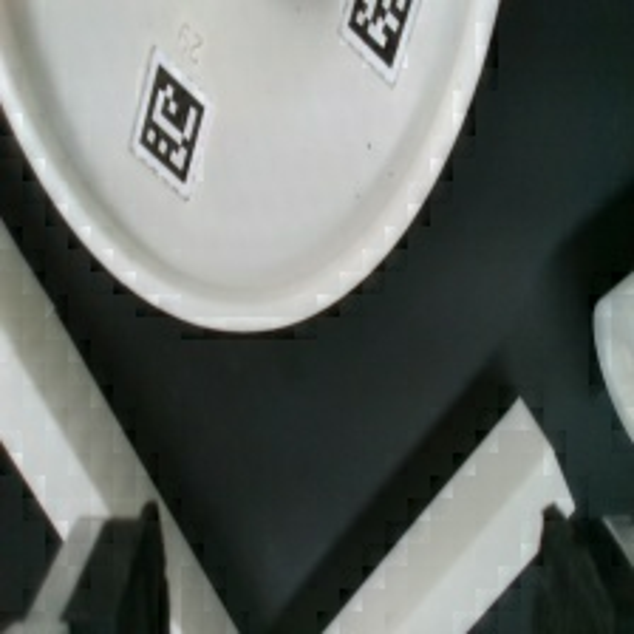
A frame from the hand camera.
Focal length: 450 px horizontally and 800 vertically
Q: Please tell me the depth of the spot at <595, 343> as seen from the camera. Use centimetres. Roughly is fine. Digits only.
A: 20
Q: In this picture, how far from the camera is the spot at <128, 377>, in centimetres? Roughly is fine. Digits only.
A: 20
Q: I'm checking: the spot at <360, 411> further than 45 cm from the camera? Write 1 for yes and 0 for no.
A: 0
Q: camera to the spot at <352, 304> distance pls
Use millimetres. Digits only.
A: 199
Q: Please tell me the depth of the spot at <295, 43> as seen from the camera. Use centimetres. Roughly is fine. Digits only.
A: 18
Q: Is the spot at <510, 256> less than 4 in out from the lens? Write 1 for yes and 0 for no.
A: 0
